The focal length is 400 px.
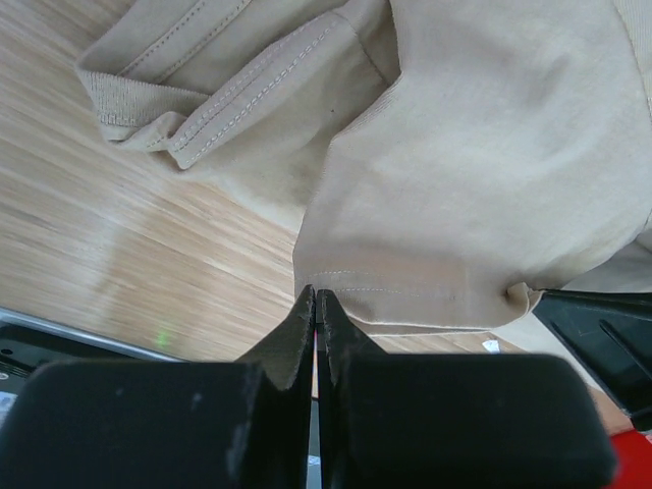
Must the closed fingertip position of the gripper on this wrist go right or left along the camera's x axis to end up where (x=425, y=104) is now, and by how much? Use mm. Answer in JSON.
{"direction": "right", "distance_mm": 40}

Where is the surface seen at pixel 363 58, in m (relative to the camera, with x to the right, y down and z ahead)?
(0.013, -0.068, 0.145)

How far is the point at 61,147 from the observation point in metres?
0.166

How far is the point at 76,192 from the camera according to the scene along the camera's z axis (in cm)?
18.3

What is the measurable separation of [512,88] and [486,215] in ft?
0.218

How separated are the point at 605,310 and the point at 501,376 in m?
0.234

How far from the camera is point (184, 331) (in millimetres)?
268

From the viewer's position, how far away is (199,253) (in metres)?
0.219

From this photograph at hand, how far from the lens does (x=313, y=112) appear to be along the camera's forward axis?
15.2 centimetres

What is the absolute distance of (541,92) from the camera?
0.160 m

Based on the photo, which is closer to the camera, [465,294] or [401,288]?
[401,288]

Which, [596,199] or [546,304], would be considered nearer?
[596,199]

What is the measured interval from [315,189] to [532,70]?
9.7 centimetres

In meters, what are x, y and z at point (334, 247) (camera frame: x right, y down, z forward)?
(0.003, 0.000, 0.183)

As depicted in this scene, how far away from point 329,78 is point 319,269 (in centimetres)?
8.0

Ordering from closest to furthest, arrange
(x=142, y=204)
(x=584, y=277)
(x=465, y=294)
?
(x=142, y=204)
(x=465, y=294)
(x=584, y=277)

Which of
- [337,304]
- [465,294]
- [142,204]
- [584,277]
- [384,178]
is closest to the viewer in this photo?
[337,304]

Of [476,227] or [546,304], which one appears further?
[546,304]

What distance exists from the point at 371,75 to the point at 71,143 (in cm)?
12.6

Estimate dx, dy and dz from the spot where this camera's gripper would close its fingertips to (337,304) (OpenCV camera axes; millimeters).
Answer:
(7, 0, -23)

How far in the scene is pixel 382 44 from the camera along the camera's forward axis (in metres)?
0.145

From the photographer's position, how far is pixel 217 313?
25.8 centimetres

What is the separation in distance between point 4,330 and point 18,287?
0.148 ft

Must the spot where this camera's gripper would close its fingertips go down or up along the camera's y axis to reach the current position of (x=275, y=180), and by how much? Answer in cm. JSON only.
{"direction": "up", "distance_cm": 4.7}

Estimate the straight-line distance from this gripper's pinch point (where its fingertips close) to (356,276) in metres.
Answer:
0.044

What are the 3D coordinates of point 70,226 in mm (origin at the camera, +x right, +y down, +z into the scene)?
(-127, -10, 196)

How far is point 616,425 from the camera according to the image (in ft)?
1.722
